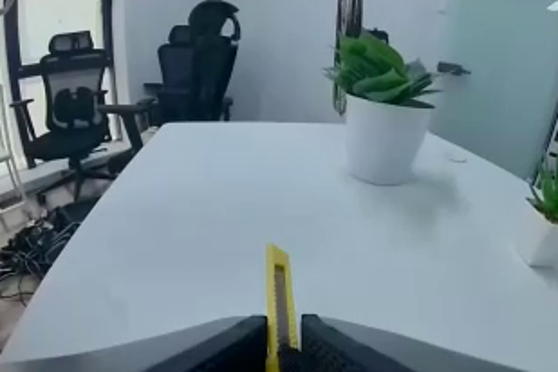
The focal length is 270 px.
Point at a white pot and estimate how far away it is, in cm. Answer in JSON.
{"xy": [385, 134], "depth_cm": 28.6}
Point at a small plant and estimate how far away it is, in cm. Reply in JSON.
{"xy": [369, 69], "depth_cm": 27.4}
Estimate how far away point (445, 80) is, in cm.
174.6
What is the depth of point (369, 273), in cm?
19.6
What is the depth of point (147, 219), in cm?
24.3
